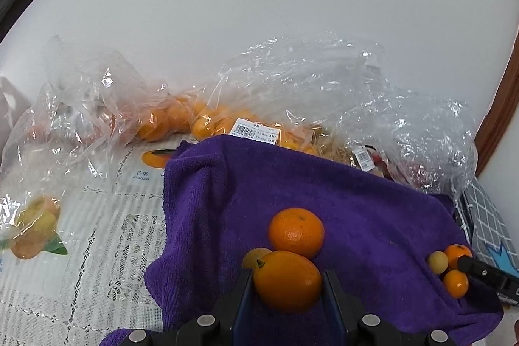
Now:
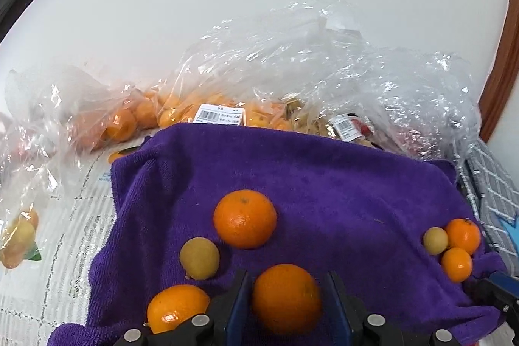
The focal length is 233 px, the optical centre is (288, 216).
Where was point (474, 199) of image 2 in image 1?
[467, 229]
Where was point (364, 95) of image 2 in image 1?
[380, 129]
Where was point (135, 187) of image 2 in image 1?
[196, 192]
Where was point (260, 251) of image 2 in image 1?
hidden
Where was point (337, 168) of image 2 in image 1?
[357, 194]
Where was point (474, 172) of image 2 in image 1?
[468, 205]
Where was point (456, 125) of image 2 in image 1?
[457, 163]
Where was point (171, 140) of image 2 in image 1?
[221, 150]
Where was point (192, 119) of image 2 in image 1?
[228, 132]
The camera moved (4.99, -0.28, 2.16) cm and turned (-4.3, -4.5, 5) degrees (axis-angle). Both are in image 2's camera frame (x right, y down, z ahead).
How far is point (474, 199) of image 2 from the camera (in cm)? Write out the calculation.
Match in image 1: (467, 229)
Lens distortion: too large to triangulate
Depth by eye ~ 25.4 cm
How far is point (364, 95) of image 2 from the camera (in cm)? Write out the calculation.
Match in image 1: (380, 129)
Lens distortion: too large to triangulate
Depth by eye ~ 28.2 cm
